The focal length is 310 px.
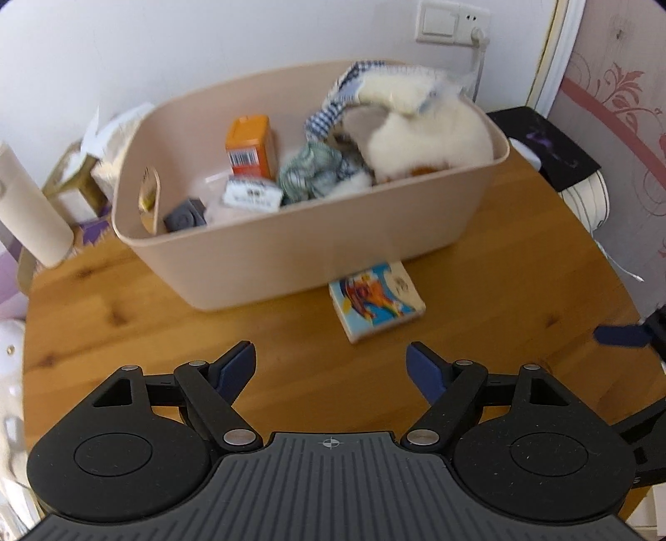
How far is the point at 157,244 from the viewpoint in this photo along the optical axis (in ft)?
0.520

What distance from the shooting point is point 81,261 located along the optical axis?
279mm

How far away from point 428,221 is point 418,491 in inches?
7.83

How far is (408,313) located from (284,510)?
8.28 inches

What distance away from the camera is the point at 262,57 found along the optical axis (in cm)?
36.7

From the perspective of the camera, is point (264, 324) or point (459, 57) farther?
point (459, 57)

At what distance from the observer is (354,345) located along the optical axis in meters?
0.243

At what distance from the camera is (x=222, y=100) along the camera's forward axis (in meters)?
0.274

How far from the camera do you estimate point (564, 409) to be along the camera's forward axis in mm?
60

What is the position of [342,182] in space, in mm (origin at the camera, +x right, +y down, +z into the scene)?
(4, -83, 257)

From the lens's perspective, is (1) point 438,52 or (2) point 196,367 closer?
(2) point 196,367

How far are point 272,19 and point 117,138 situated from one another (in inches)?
10.69

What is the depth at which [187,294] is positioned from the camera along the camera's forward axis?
21.5cm

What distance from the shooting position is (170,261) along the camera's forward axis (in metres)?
0.176

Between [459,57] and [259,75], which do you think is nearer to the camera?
[259,75]

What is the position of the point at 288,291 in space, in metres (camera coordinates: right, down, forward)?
(-0.040, 0.010, 0.249)

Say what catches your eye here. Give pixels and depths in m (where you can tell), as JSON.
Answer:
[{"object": "round wooden bench", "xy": [478, 291]}, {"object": "beige plastic storage bin", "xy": [316, 246], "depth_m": 0.205}, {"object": "orange rectangular box", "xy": [249, 145], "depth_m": 0.255}, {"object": "crumpled green checked cloth", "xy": [314, 172], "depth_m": 0.254}, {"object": "fluffy white plush toy", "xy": [433, 133], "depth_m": 0.194}, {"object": "cream cylindrical flask", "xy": [31, 212]}]

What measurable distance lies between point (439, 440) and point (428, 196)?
0.534 feet
